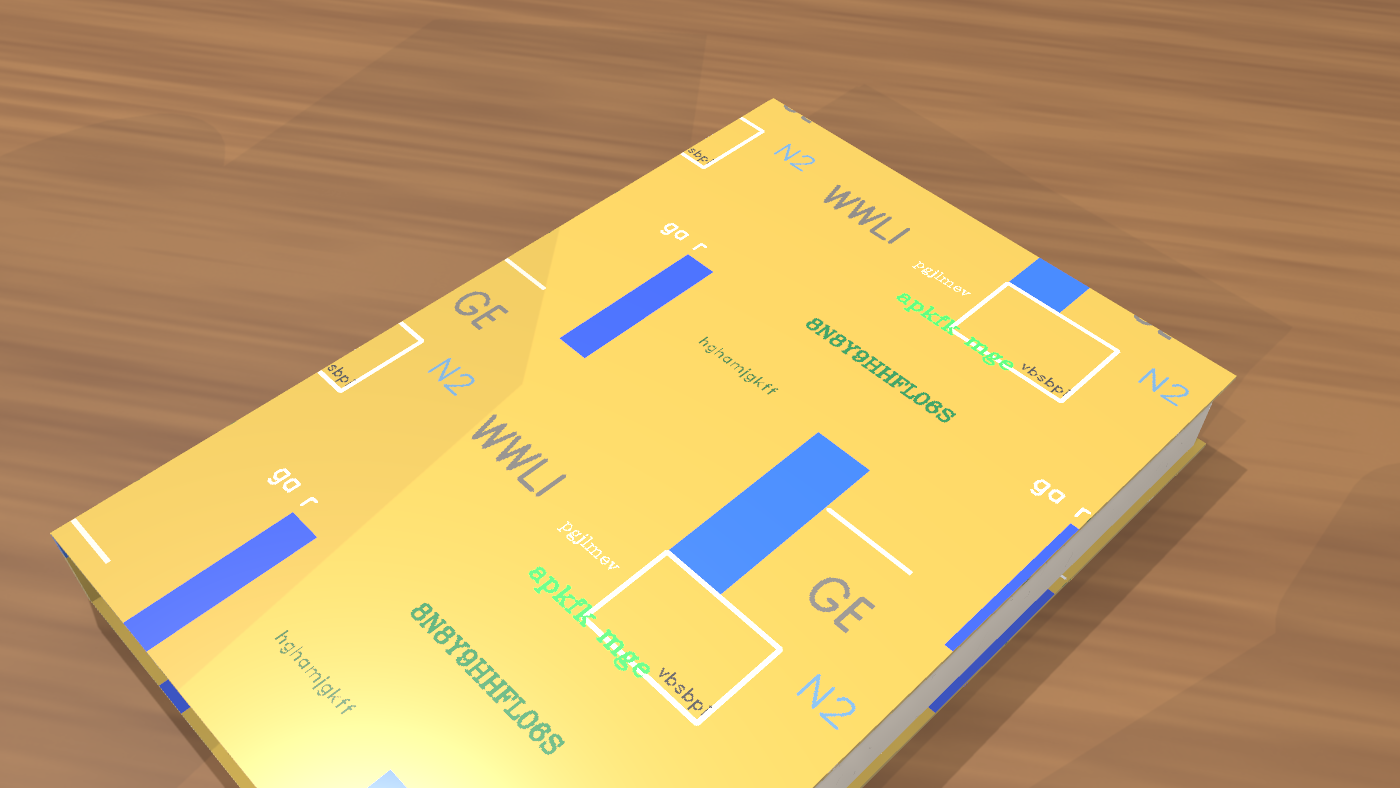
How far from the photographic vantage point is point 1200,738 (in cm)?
22.0

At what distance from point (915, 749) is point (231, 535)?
0.380ft

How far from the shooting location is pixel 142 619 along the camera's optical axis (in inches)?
8.23

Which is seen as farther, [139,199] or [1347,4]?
[1347,4]

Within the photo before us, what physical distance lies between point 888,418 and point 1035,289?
4.5 cm

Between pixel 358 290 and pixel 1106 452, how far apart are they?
0.510ft

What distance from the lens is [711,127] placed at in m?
0.325

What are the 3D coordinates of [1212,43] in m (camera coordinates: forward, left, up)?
(0.351, -0.133, 0.091)

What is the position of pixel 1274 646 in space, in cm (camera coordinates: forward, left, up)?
(23.1, -9.8, -4.3)

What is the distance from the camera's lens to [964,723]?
0.221m

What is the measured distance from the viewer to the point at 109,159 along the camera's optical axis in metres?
0.315

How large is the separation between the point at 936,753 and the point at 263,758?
0.103 meters

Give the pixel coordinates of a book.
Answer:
(655, 495)

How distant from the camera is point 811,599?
21.3 cm

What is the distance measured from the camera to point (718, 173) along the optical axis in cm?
28.2

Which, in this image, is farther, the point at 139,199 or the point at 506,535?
the point at 139,199

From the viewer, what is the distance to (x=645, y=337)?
25.0 cm
